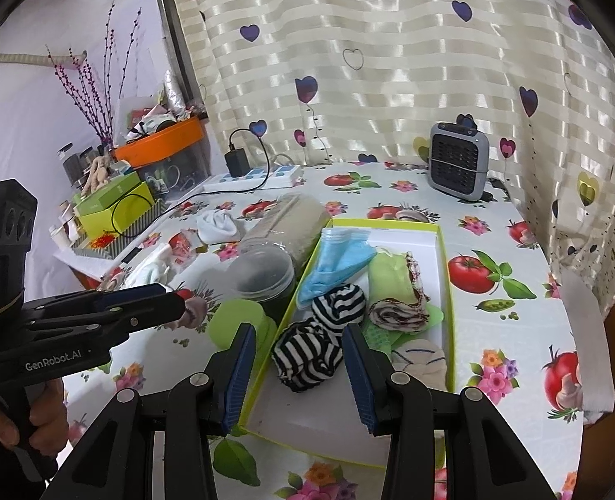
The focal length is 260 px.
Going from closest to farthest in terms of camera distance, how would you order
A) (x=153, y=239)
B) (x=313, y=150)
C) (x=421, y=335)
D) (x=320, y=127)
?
(x=421, y=335) → (x=153, y=239) → (x=320, y=127) → (x=313, y=150)

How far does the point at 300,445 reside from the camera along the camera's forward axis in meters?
0.157

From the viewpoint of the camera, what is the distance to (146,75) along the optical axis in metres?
0.596

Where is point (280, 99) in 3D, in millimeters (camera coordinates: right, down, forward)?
(-61, -370, 542)

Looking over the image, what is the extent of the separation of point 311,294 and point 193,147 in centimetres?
70.1

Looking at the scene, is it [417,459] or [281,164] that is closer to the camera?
[417,459]

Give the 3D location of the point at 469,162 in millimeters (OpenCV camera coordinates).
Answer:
(277, -153, 352)

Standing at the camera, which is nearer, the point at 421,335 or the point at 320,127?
the point at 421,335

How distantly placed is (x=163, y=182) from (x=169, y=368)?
600 mm

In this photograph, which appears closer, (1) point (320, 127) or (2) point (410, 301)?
(2) point (410, 301)

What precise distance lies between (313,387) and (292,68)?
602mm

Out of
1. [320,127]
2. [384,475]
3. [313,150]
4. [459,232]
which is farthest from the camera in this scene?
[313,150]

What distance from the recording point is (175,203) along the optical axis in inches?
25.68

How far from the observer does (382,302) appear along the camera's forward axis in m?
0.192

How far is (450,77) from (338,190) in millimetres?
362

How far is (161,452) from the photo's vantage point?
0.151m

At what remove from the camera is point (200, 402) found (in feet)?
0.214

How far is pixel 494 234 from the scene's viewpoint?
0.315m

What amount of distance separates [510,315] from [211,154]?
2.774 ft

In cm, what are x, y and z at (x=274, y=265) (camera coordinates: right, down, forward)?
(-3.2, 1.5, 25.0)

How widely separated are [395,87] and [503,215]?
0.338 metres

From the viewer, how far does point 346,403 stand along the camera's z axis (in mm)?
183

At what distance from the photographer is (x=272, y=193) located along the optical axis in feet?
1.785
